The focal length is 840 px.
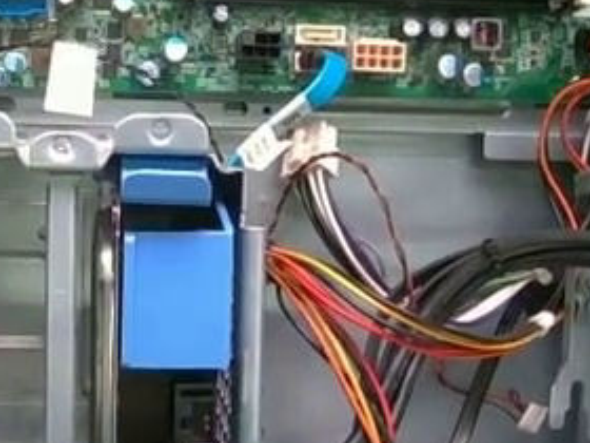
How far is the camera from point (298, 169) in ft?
0.983

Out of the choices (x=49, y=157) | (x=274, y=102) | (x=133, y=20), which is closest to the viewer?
(x=49, y=157)

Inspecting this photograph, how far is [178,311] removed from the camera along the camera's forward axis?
0.159 m

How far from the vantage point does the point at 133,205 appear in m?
0.154

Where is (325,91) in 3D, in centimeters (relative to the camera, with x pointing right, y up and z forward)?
(0.9, 4.0, 25.9)

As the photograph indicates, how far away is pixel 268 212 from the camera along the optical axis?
312 mm

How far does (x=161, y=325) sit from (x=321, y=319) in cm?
11.1

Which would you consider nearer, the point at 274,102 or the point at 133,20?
the point at 133,20

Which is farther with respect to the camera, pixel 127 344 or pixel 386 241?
pixel 386 241

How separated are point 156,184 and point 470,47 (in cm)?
19.0

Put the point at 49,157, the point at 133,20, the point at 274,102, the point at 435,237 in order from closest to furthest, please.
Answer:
the point at 49,157 → the point at 133,20 → the point at 274,102 → the point at 435,237

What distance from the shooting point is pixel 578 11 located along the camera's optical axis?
32.2cm

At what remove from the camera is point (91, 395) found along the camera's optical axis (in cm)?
16.2

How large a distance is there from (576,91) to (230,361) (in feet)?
0.617

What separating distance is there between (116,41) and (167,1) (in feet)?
0.075

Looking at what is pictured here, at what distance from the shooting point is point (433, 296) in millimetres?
279

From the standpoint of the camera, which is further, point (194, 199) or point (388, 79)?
point (388, 79)

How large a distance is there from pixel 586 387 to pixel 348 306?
89 mm

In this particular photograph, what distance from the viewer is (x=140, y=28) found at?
28.6 centimetres

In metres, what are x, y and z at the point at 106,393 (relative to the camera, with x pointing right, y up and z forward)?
(-0.037, -0.034, 0.162)

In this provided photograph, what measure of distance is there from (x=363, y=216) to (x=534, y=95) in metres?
0.076

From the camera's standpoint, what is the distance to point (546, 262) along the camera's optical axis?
27.5 cm

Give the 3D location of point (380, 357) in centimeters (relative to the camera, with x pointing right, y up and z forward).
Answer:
(2.6, -4.2, 27.0)
